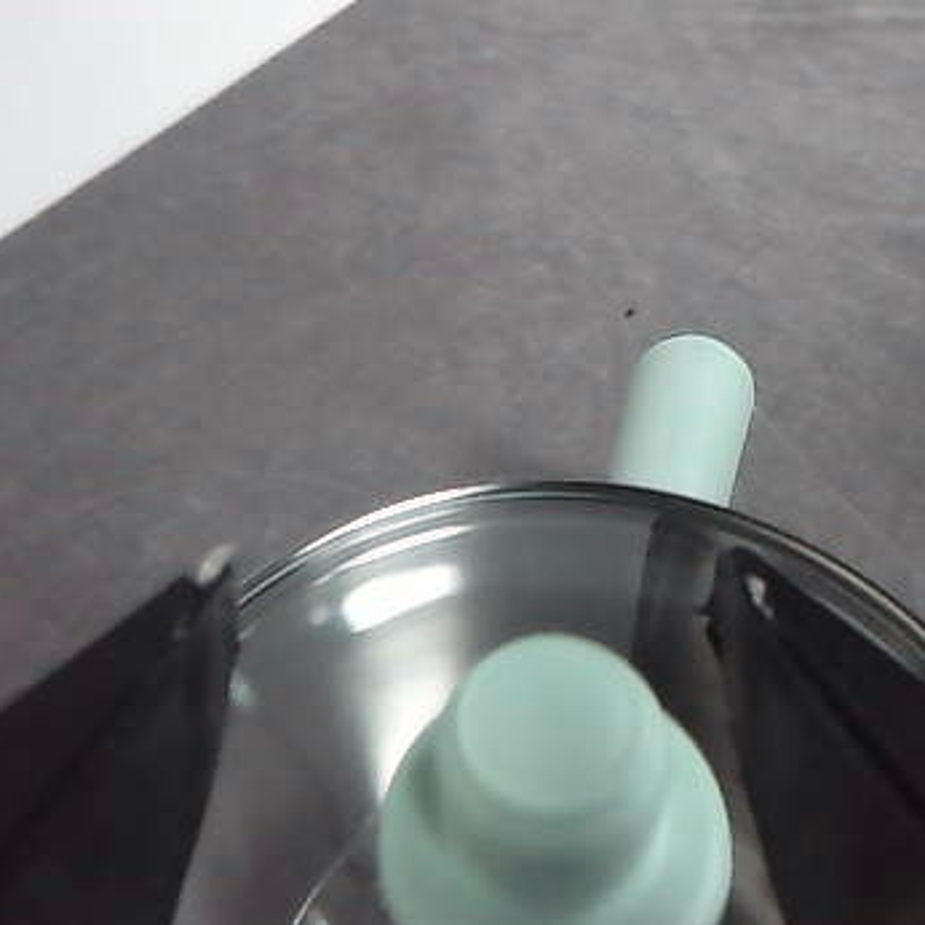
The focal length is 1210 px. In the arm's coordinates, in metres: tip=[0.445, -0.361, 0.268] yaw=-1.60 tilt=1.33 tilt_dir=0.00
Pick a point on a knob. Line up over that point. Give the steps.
Knob: pixel (557, 784)
Going straight down, the gripper lands at: (542, 909)
Offset right in the picture ~ 0.003 m
Offset up in the picture ~ 0.010 m
Picture right, in the arm's axes = (cos(yaw), sin(yaw)) = (cos(-1.60), sin(-1.60)) = (-0.029, -1.000)
Picture up, in the arm's axes = (-sin(yaw), cos(yaw)) = (1.000, -0.029)
Move = offset right * picture right + offset up * picture up = 0.003 * (-0.029, -1.000) + 0.010 * (1.000, -0.029) = (0.010, -0.003) m
Goal = tip + move = (0.445, -0.361) + (0.010, -0.003) = (0.455, -0.364) m
Distance to move = sqrt(0.010**2 + (-0.003)**2) = 0.010 m
Lined up to begin with (within 0.02 m)? 0.010 < 0.02, so yes
